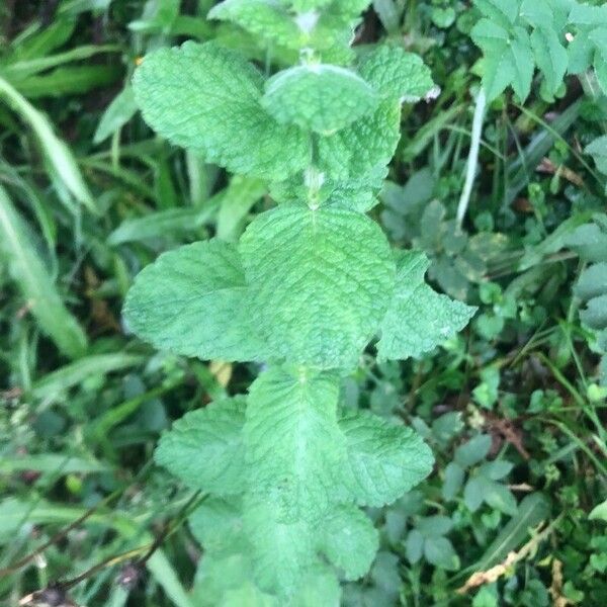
Input: Is the plant stem near (472, 156) or the broad rounded leaf near (218, 110) the nearer one?
Output: broad rounded leaf
Input: From this vantage point, how far off is the opposite leaf pair near (291, 295) (cm)?
Output: 24.9
Input: how long is the thing, the opposite leaf pair near (291, 295)
Answer in cm.
Output: 7.7
